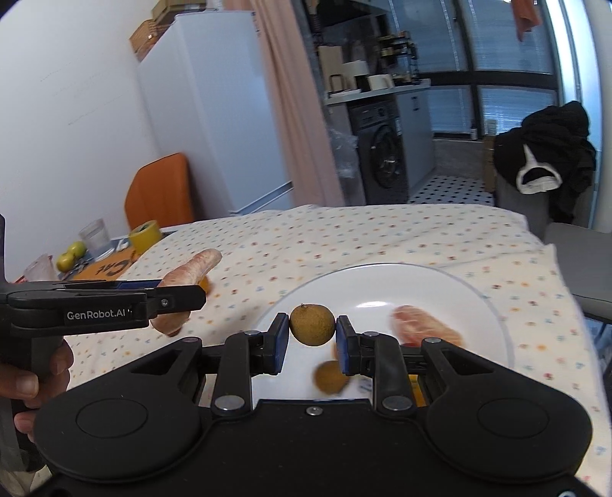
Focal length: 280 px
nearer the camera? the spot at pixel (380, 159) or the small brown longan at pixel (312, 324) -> the small brown longan at pixel (312, 324)
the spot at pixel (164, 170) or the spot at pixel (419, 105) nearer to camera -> the spot at pixel (164, 170)
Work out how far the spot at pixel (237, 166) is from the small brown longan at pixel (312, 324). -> 105.6 cm
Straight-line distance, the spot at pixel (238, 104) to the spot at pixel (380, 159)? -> 104.5 cm
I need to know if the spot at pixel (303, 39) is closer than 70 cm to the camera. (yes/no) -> no
